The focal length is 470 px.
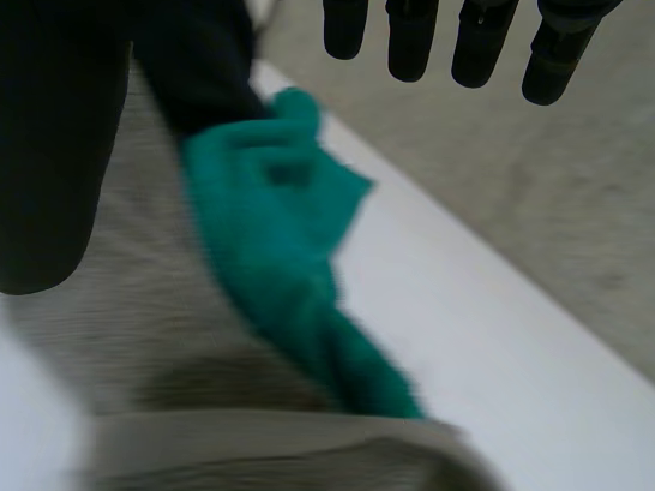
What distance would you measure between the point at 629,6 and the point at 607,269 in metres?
0.332

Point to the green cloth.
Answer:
(280,239)

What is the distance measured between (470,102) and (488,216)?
0.579 ft

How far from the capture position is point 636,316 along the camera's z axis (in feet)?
2.029

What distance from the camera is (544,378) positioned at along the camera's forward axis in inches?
19.15

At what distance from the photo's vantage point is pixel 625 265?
620mm

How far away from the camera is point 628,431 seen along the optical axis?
18.80 inches

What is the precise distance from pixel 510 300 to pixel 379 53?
1.544 feet

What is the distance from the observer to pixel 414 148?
0.790 meters

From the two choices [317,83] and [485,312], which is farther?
[317,83]

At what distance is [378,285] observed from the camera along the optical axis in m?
0.498

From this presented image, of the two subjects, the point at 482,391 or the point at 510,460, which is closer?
the point at 510,460

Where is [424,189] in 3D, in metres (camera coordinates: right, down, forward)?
(0.159, -0.093, 0.784)

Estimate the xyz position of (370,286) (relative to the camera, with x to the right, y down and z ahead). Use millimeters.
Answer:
(44, 42, 489)

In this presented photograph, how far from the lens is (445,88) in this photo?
0.745m

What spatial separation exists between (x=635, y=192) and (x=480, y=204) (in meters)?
0.203

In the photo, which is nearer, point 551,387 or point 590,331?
point 551,387

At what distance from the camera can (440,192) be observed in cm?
76.9
